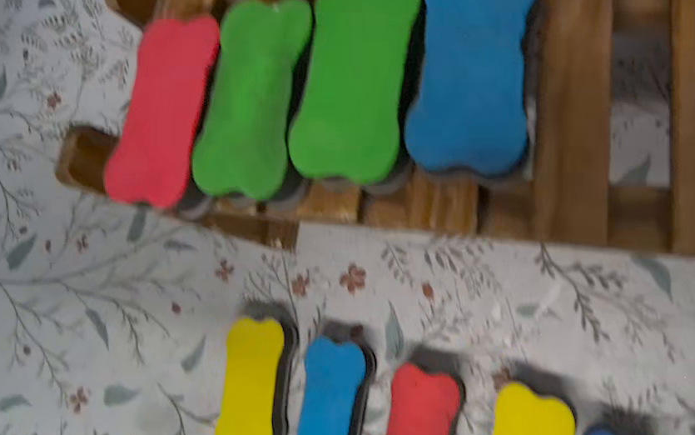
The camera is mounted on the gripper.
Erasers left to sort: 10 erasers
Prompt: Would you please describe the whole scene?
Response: Several brightly coloured, bone-shaped erasers are lined up in two rows. One row rests on a slatted wooden rack, and the other lies on a pale surface printed with leaves and small flowers.

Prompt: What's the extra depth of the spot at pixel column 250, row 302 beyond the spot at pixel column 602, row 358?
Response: approximately 8.9 centimetres

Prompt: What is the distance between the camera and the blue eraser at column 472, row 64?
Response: approximately 17.2 centimetres

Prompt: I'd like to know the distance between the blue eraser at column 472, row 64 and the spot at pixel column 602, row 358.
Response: approximately 19.5 centimetres

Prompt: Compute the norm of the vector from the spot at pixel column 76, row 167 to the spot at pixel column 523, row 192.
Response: approximately 17.0 centimetres

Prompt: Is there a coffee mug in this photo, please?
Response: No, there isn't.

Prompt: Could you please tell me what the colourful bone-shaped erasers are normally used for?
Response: They are normally used for wiping marks off a whiteboard or chalkboard.

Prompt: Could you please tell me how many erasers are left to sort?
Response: 10 erasers

